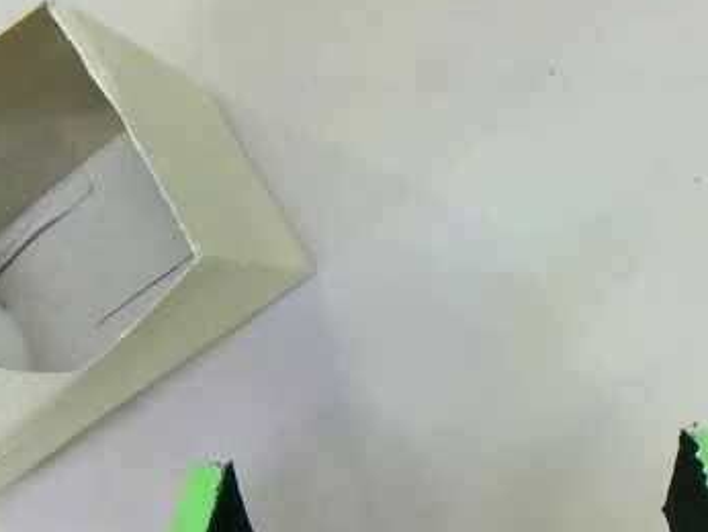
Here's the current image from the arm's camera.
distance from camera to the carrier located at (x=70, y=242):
10.6 inches.
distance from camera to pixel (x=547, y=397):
9.0 inches.
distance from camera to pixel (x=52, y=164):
10.2 inches.
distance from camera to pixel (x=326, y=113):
9.9 inches.
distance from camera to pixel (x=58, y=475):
10.4 inches.
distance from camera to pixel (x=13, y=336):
10.6 inches.
